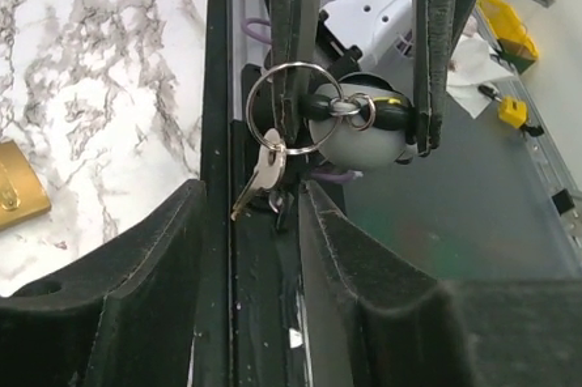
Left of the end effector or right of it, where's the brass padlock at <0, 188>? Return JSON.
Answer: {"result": "left"}
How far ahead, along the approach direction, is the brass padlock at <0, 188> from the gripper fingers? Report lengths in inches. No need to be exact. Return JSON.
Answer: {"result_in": 5}
